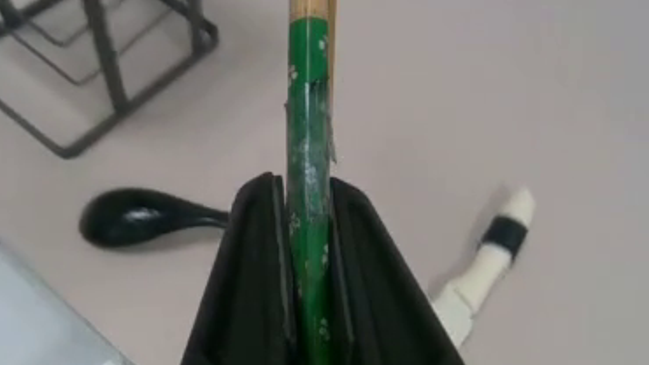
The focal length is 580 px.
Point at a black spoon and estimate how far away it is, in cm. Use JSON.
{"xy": [132, 214], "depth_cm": 36.0}
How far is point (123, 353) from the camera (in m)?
0.334
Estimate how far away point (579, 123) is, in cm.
50.8
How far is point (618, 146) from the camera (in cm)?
50.0
